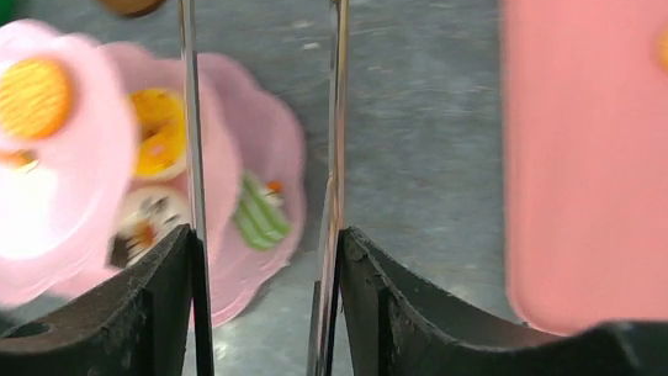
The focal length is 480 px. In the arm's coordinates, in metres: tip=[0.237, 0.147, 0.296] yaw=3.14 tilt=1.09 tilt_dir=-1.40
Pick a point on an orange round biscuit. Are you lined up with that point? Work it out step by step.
Orange round biscuit: pixel (35, 93)
Going straight down, the gripper lands at: (369, 255)
Error right in the picture ≈ -0.154 m
Error up in the picture ≈ 0.086 m
Picture right, in the arm's axes = (cos(yaw), sin(yaw)) = (cos(3.14), sin(3.14)) = (-1.000, 0.002)
Picture up, in the arm's axes = (-sin(yaw), cos(yaw)) = (-0.002, -1.000)
Move = error right * picture right + error up * picture up = -0.154 * (-1.000, 0.002) + 0.086 * (-0.002, -1.000) = (0.154, -0.086) m
Goal = tip + move = (0.237, 0.147) + (0.154, -0.086) = (0.391, 0.061) m
Distance to move = sqrt(0.154^2 + (-0.086)^2) = 0.176 m
Lined up (within 0.02 m)? 0.176 >= 0.02, so no
